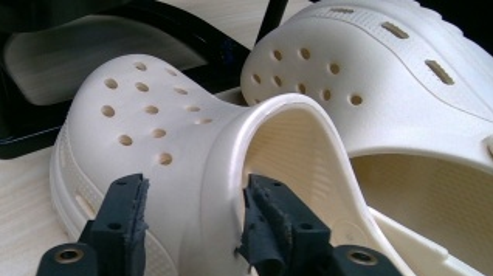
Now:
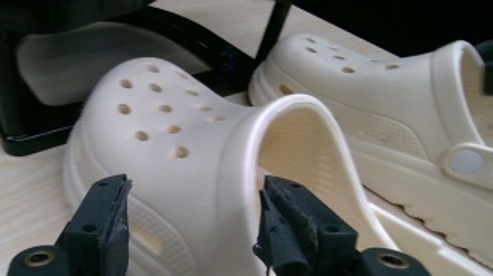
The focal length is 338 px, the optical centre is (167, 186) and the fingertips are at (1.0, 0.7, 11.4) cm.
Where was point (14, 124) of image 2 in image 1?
out of view
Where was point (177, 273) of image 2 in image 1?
out of view
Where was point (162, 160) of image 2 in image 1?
[146, 166]
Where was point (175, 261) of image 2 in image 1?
[161, 274]
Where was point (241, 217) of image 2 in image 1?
[224, 223]
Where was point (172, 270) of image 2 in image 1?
out of view
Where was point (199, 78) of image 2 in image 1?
[191, 74]
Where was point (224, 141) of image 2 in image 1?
[210, 145]
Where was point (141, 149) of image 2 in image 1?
[125, 154]
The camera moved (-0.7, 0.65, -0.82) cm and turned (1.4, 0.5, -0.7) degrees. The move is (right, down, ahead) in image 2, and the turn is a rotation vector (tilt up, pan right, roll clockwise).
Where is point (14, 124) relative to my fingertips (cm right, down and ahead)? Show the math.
In image 1: out of view, so can't triangulate
Depth by eye ≈ 21.9 cm
Right of the camera = (x - centre x) × depth / focal length = (14 - 167) × 21.9 / 338 = -9.9 cm
Down from the camera = (y - centre y) × depth / focal length = (124 - 186) × 21.9 / 338 = -4.0 cm
From the fingertips = (right, down, depth) - fingertips = (-9.9, -4.0, 21.9) - (1.0, 0.7, 11.4) = (-10.9, -4.7, 10.5) cm
Would closing now pinch that exact spot? no
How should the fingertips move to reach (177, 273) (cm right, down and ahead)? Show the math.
In image 1: out of view, so can't triangulate
Depth by eye ≈ 13.4 cm
Right of the camera = (x - centre x) × depth / focal length = (177 - 167) × 13.4 / 338 = 0.4 cm
Down from the camera = (y - centre y) × depth / focal length = (273 - 186) × 13.4 / 338 = 3.4 cm
From the fingertips = (right, down, depth) - fingertips = (0.4, 3.4, 13.4) - (1.0, 0.7, 11.4) = (-0.6, 2.7, 2.0) cm
Would closing now pinch that exact spot? no
